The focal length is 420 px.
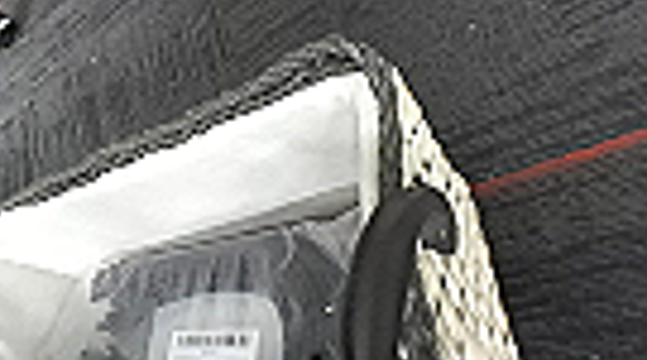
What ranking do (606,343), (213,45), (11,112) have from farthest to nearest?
(11,112) > (213,45) > (606,343)

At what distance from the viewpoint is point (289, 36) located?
431 mm

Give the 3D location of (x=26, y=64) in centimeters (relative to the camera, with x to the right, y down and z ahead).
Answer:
(-52.5, -20.3, 68.3)

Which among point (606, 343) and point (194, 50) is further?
point (194, 50)

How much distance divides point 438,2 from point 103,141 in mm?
469

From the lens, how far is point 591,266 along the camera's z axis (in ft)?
0.993

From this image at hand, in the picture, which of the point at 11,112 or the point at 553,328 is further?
the point at 11,112

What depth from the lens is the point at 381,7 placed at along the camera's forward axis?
0.387m

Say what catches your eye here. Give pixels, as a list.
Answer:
- barcode label [208,357]
- basket [443,290]

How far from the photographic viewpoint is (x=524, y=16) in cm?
33.2

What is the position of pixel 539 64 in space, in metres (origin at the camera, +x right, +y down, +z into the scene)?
(0.159, -0.086, 0.325)

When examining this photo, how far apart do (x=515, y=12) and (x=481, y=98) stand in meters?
0.070

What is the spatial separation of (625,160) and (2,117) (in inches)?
35.22

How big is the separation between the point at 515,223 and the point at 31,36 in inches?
31.56

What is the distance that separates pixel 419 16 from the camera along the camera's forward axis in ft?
1.214

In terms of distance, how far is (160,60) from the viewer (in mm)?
523

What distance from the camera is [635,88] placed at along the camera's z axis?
0.299m

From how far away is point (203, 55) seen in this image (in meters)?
0.487
